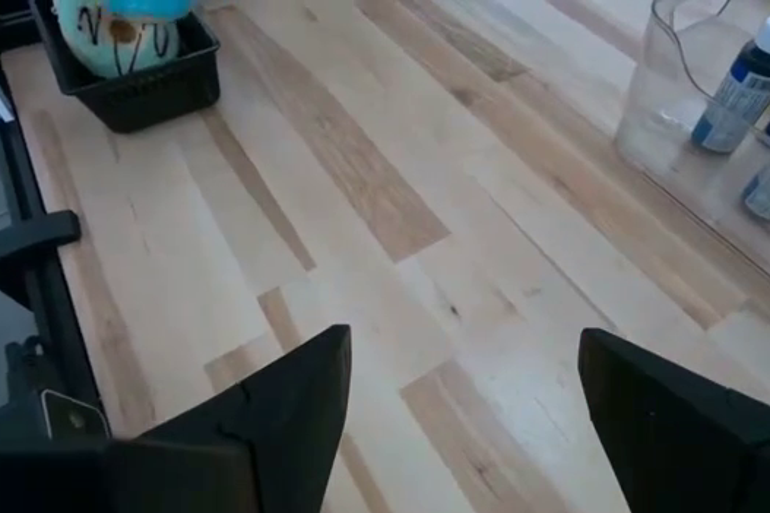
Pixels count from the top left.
In the wrist camera frame, the gripper points at the black bin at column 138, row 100 by going up.
With respect to the gripper tips, the lateral displacement of the black bin is 229 mm to the left.
Only counting the approach direction, the black bin is forward of the fingertip plane by 284 mm.
